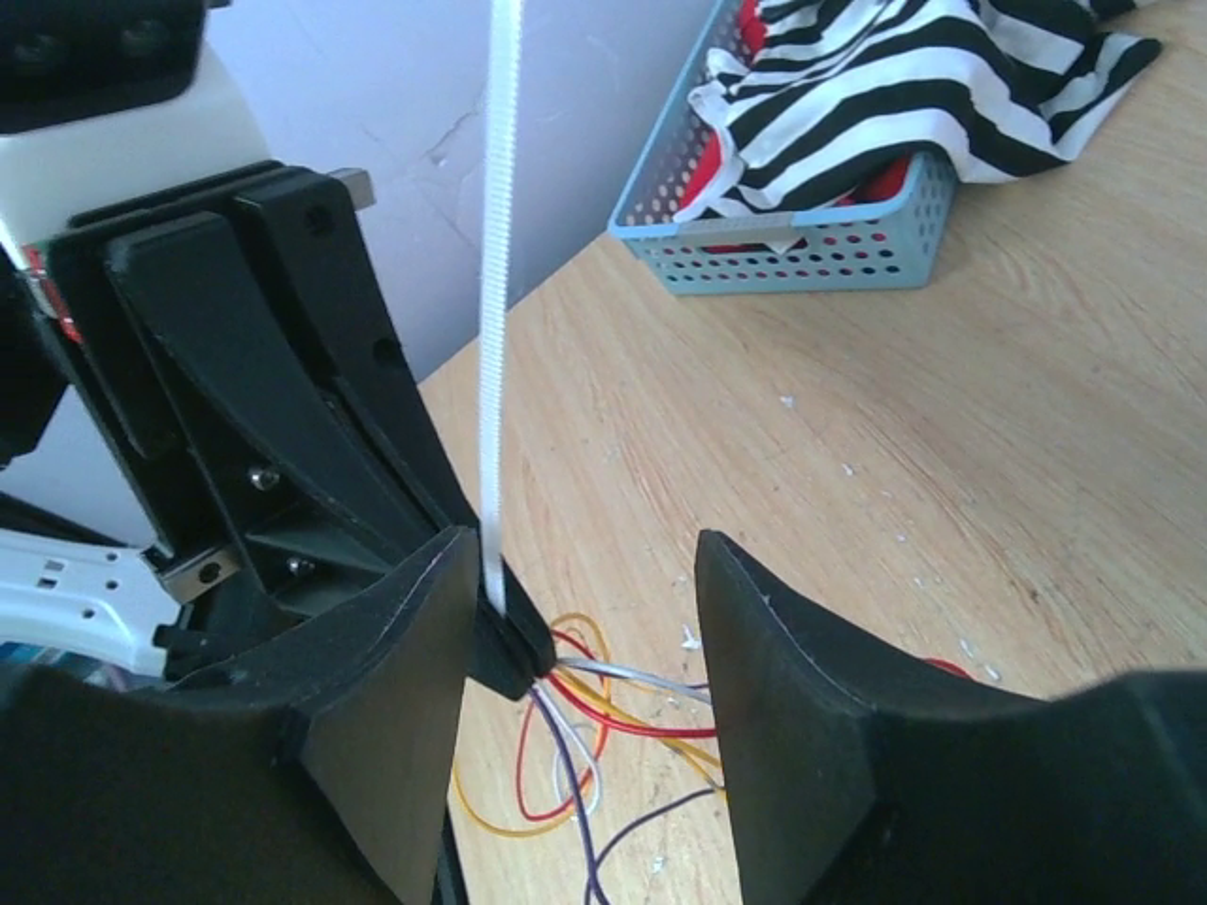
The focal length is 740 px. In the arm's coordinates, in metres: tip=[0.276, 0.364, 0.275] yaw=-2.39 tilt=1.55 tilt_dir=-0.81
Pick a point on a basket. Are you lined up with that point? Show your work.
Basket: pixel (860, 246)
Spot straight below the gripper: (924, 810)
Offset right in the picture ≈ 0.054 m (measured in the arm's xy plane; from this camera angle, the point appears left of the landing spot)
Offset up in the picture ≈ 0.293 m
Picture right, in the arm's axes = (cos(yaw), sin(yaw)) = (cos(-2.39), sin(-2.39)) = (-0.731, -0.683)
Picture up, in the arm's axes = (-sin(yaw), cos(yaw)) = (0.683, -0.731)
Move = offset right × picture right + offset up × picture up = 0.054 × (-0.731, -0.683) + 0.293 × (0.683, -0.731) = (0.161, -0.251) m
Goal = tip + move = (0.276, 0.364) + (0.161, -0.251) = (0.437, 0.113) m
Length of the move = √(0.161² + (-0.251)²) = 0.298 m
Lined up (within 0.02 m)? 0.298 ≥ 0.02, so no
